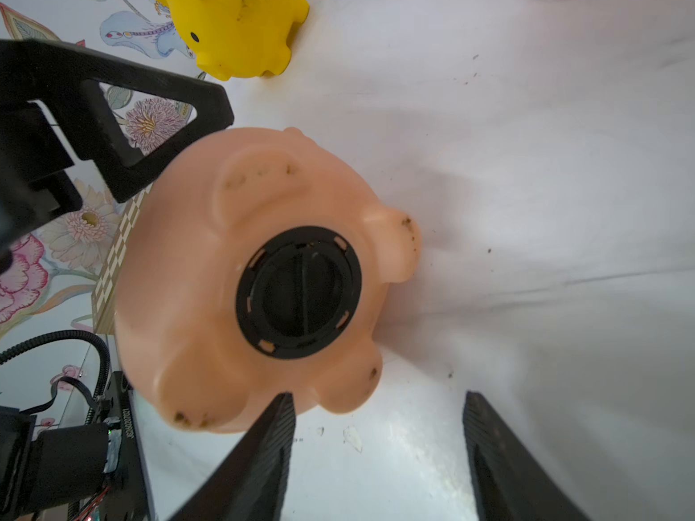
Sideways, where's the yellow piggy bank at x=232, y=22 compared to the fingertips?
left 4.7 inches
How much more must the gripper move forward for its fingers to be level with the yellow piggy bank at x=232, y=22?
approx. 9.0 inches
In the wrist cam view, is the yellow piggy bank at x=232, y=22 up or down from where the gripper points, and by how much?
up 5.1 inches
